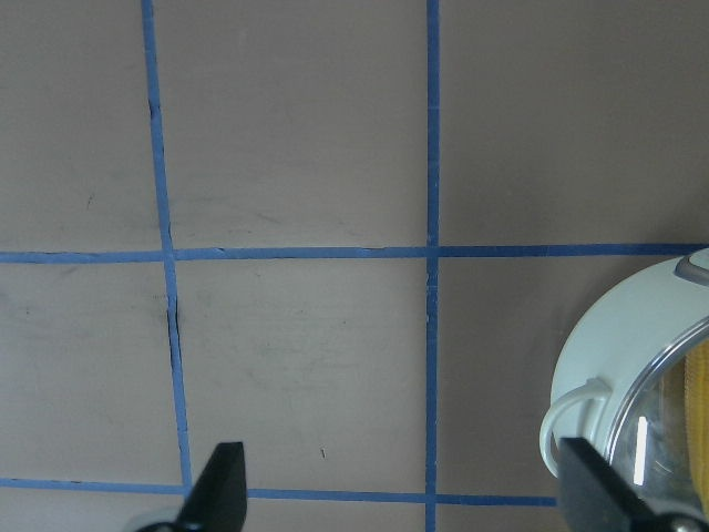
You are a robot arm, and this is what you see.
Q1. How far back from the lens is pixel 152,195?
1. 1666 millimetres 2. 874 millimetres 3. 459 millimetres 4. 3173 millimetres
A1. 3

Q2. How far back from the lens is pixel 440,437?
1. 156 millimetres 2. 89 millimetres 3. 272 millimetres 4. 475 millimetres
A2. 4

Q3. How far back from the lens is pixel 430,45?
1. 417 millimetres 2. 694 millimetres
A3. 1

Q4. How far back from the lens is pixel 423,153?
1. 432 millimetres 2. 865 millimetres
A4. 1

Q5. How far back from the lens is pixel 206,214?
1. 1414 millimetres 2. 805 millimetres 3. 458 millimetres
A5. 3

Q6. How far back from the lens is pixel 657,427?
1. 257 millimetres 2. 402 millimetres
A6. 2

